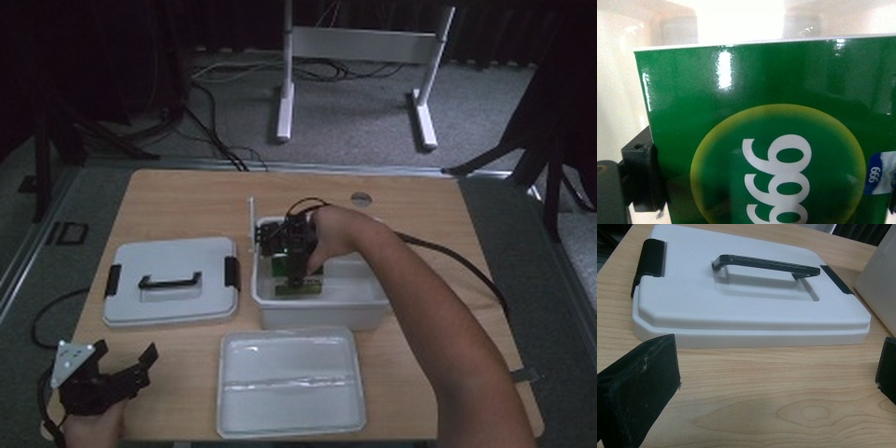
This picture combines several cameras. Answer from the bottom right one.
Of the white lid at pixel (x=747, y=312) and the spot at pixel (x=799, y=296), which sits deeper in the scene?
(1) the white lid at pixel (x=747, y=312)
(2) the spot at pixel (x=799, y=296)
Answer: 2
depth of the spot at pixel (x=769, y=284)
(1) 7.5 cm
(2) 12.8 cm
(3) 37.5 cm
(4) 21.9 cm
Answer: 4
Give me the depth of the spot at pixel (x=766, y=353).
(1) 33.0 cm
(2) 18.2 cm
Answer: 2
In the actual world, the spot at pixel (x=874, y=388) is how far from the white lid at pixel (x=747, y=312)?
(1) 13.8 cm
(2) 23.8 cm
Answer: 1
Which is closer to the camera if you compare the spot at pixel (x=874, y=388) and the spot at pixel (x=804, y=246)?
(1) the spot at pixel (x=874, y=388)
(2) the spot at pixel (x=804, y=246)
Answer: 1
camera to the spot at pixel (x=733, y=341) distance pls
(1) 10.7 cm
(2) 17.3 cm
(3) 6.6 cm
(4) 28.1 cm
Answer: 2
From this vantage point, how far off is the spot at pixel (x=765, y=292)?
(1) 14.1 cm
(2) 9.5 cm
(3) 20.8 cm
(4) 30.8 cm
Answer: 3
